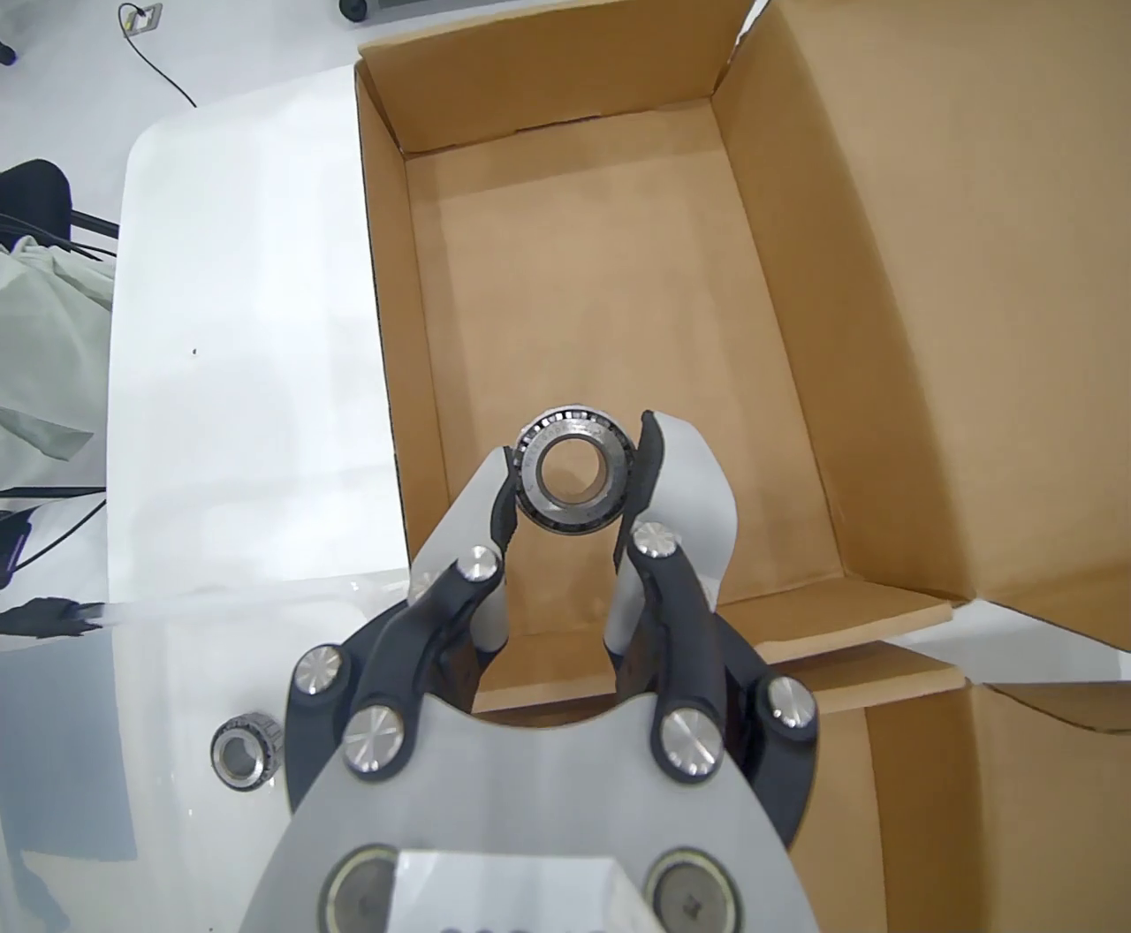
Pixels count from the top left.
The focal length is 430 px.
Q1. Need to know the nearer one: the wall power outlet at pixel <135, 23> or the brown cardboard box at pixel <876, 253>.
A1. the brown cardboard box

